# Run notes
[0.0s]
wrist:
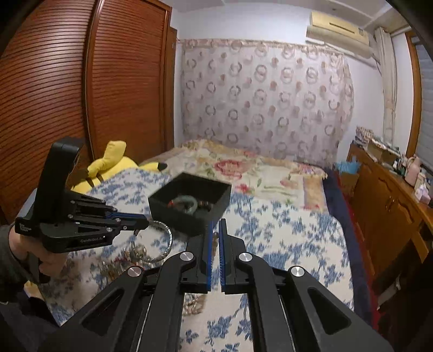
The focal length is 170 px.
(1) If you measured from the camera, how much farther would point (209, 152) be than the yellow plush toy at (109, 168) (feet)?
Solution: approximately 2.5 ft
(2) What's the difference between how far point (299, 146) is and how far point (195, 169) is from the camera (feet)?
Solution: approximately 2.4 ft
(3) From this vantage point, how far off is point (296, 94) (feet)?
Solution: approximately 5.4 ft
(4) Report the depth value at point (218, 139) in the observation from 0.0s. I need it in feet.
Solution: approximately 7.4 ft
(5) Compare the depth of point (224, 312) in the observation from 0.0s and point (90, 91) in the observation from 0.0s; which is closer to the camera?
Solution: point (224, 312) in the observation from 0.0s
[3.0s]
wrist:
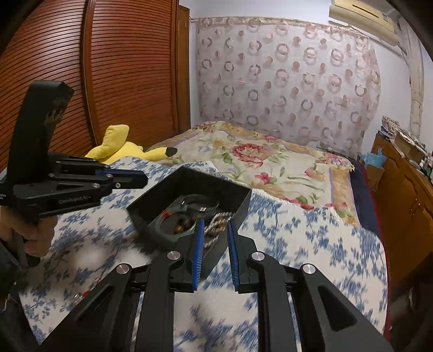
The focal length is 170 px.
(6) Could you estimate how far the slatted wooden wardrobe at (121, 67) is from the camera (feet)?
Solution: approximately 2.2 ft
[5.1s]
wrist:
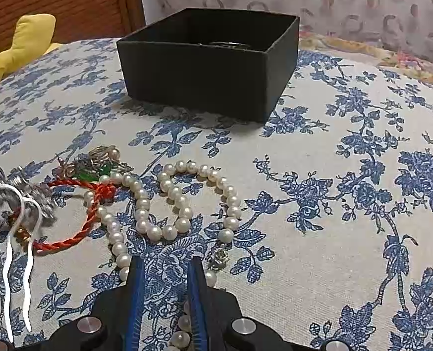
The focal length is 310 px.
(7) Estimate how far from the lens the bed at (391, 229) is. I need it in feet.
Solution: approximately 0.5 ft
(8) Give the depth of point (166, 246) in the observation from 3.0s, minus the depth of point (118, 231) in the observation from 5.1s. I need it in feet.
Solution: 0.1 ft
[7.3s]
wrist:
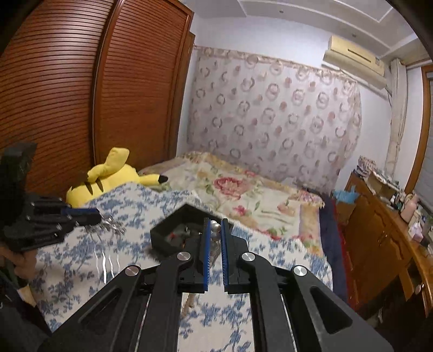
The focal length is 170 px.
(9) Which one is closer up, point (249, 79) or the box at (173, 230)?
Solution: the box at (173, 230)
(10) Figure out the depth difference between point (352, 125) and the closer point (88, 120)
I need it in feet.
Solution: approximately 2.4 ft
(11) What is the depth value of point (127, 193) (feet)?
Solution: approximately 1.6 ft
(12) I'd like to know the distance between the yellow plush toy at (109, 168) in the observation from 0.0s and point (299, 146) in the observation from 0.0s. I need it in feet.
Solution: approximately 6.7 ft
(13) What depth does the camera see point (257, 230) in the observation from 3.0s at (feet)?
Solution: approximately 0.8 ft
